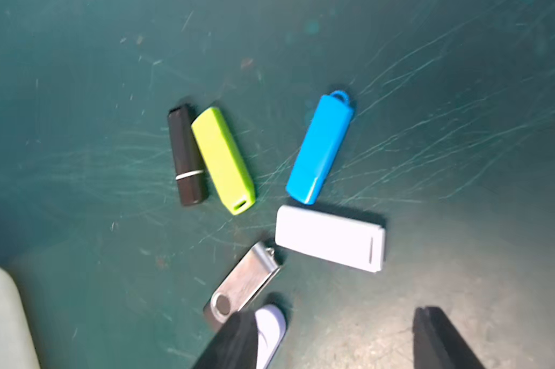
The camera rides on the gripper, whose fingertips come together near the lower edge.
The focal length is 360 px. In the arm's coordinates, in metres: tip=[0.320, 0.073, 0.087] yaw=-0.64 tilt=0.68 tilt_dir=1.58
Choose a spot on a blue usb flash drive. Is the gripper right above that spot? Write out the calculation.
Blue usb flash drive: pixel (335, 112)
Where the gripper would land: (404, 262)
Gap right in the image ≈ -0.031 m
Gap up in the image ≈ 0.067 m
Image right, in the arm's axes = (cos(yaw), sin(yaw)) = (cos(-0.64), sin(-0.64)) = (0.802, -0.597)
Image up, in the arm's axes = (-sin(yaw), cos(yaw)) = (0.597, 0.802)
Move = gap right * image right + gap up * image up = -0.031 * (0.802, -0.597) + 0.067 * (0.597, 0.802) = (0.015, 0.072) m
Target = tip + move = (0.320, 0.073) + (0.015, 0.072) = (0.335, 0.145) m
Distance to move = sqrt(0.015^2 + 0.072^2) = 0.074 m
Lined up (within 0.02 m)? 0.074 >= 0.02, so no
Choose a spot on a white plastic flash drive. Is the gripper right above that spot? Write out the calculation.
White plastic flash drive: pixel (332, 237)
Where the gripper would land: (404, 262)
Gap right in the image ≈ -0.035 m
Gap up in the image ≈ 0.009 m
Image right, in the arm's axes = (cos(yaw), sin(yaw)) = (cos(-0.64), sin(-0.64)) = (0.802, -0.597)
Image up, in the arm's axes = (-sin(yaw), cos(yaw)) = (0.597, 0.802)
Move = gap right * image right + gap up * image up = -0.035 * (0.802, -0.597) + 0.009 * (0.597, 0.802) = (-0.023, 0.028) m
Target = tip + move = (0.320, 0.073) + (-0.023, 0.028) = (0.297, 0.101) m
Distance to move = sqrt((-0.023)^2 + 0.028^2) = 0.036 m
Lined up (within 0.02 m)? 0.036 >= 0.02, so no
